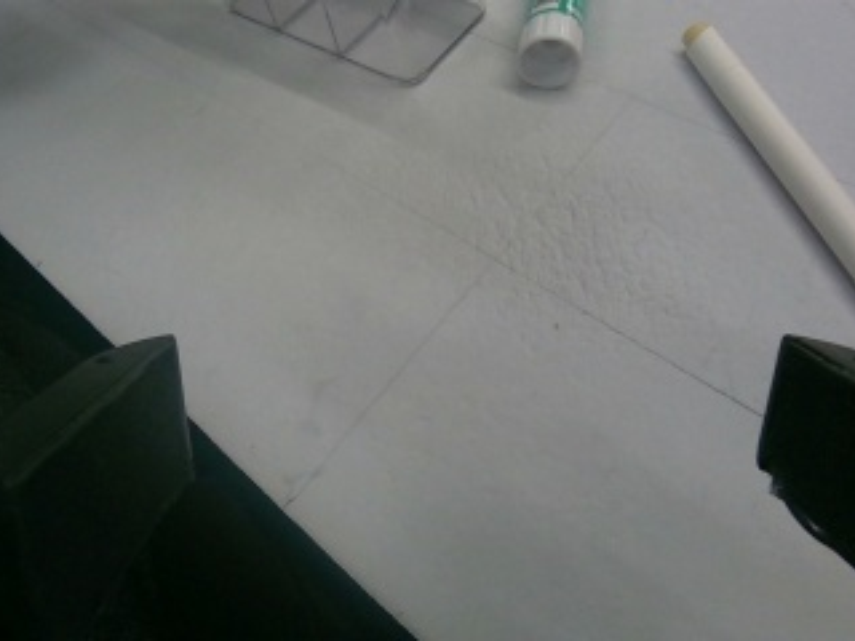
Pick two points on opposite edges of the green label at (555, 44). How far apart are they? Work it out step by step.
Actual size: about 2.3 cm
Edges: (519, 41), (580, 46)
Apparent size = sqrt((580 - 519)^2 + (46 - 41)^2) = 61 px
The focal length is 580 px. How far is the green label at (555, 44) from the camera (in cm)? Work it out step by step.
Distance = focal length * actual size / apparent size = 580 * 2.3 / 61 = 21.9 cm
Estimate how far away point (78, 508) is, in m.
0.06
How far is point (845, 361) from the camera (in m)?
0.08
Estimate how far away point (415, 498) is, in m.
0.18
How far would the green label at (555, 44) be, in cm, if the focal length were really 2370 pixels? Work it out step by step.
Distance = focal length * actual size / apparent size = 2370 * 2.3 / 61 = 89.4 cm
